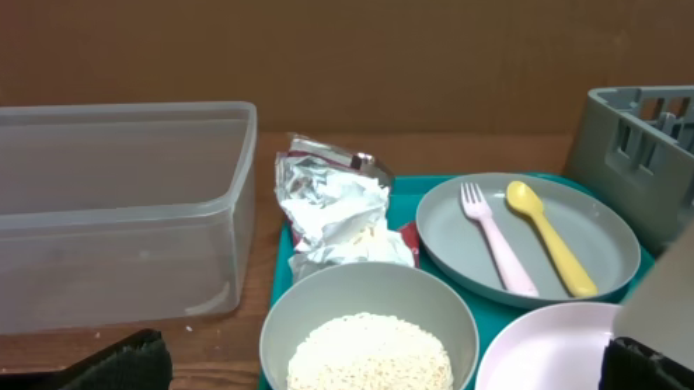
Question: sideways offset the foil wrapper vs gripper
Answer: 1.8 inches to the left

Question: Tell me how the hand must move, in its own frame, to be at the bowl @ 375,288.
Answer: 0.3 inches to the left, 4.6 inches down, 6.8 inches forward

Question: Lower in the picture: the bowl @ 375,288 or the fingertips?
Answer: the fingertips

